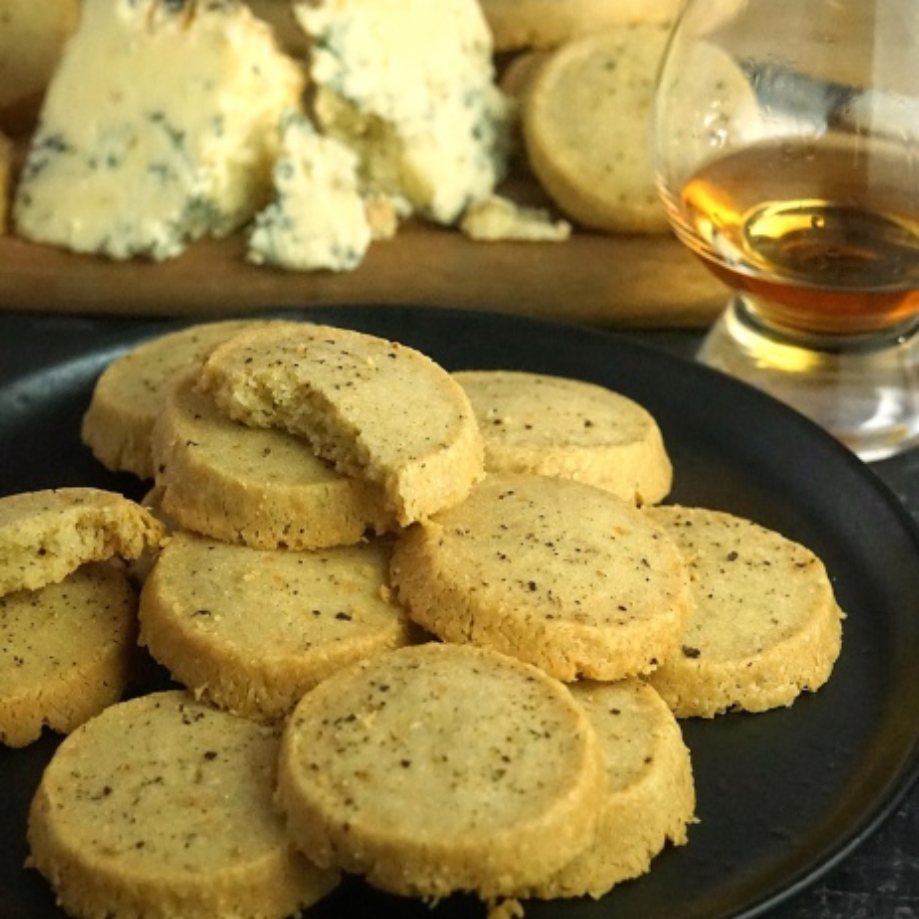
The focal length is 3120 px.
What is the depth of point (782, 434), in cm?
53.9
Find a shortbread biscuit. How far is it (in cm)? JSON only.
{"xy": [440, 774], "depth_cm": 45.0}
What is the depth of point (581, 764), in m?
0.450
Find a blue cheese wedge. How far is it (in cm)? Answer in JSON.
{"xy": [156, 124], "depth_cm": 61.9}
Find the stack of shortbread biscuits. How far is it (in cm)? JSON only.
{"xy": [347, 637], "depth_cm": 47.5}
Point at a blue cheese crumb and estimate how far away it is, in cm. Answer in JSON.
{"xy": [311, 205], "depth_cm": 61.8}
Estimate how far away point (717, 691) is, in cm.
48.5
